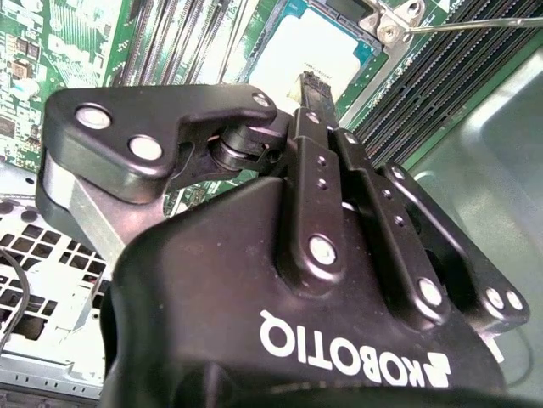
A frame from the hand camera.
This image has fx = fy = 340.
How far is it from point x=516, y=284 over to the motherboard located at x=50, y=50? 231mm
Measure how much further back point x=235, y=82 is relative to point x=514, y=235. 29mm
Work out how far the motherboard located at x=50, y=50 is from the camera's viewpoint. 162mm
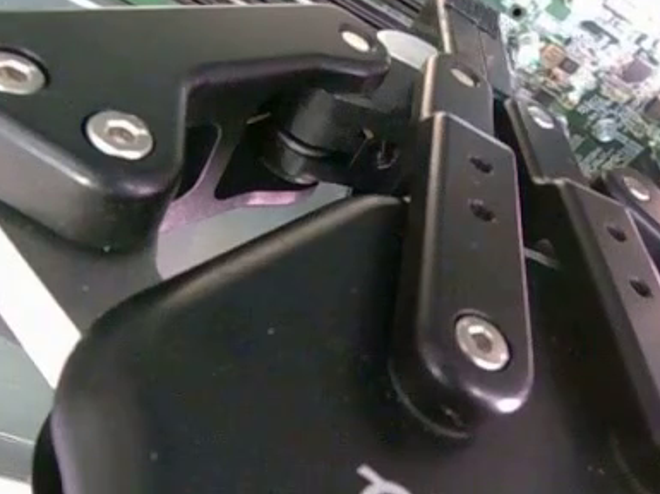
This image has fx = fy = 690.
How far is it from point x=506, y=192 over to point x=607, y=222? 16mm
Work out how far point x=283, y=285 is from the camera's viewpoint. 68mm
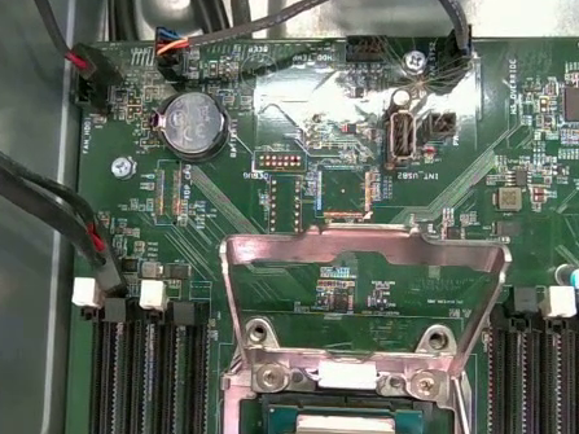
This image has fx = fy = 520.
How far is it from the coin battery located at x=196, y=123 over to point x=185, y=82? 18mm
Work out how far the coin battery located at x=196, y=123 is from the camera's viewpoint. 164mm
